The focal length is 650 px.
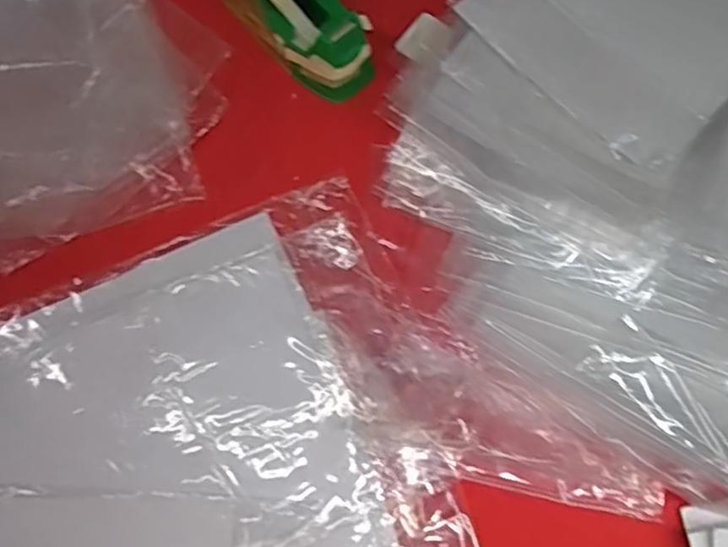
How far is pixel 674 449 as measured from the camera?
0.447m

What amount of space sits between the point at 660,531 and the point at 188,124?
1.624ft

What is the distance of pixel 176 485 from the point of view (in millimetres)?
489

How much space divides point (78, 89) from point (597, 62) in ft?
1.466

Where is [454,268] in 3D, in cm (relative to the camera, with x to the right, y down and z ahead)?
(7.3, -0.4, 51.3)

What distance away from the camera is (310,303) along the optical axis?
526 mm

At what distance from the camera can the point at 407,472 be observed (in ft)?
1.588

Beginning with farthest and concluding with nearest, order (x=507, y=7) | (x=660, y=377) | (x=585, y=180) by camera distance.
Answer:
(x=507, y=7) → (x=585, y=180) → (x=660, y=377)

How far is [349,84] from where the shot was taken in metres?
0.578

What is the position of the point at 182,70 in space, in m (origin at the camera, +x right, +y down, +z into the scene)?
(-0.167, -0.189, 0.616)

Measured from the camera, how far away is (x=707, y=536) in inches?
17.66

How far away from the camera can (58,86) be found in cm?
58.1

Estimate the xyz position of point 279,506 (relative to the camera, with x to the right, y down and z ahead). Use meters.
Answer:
(-0.060, 0.168, 0.481)

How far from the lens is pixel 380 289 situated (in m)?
0.527

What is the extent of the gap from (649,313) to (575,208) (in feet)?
0.313

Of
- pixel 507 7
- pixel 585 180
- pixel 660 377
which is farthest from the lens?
pixel 507 7

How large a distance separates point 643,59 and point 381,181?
0.246 meters

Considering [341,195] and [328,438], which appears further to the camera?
[341,195]

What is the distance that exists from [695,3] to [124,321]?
551 mm

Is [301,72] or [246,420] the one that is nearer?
[246,420]

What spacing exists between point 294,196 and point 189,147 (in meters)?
0.097

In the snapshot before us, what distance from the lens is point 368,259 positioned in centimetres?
53.3
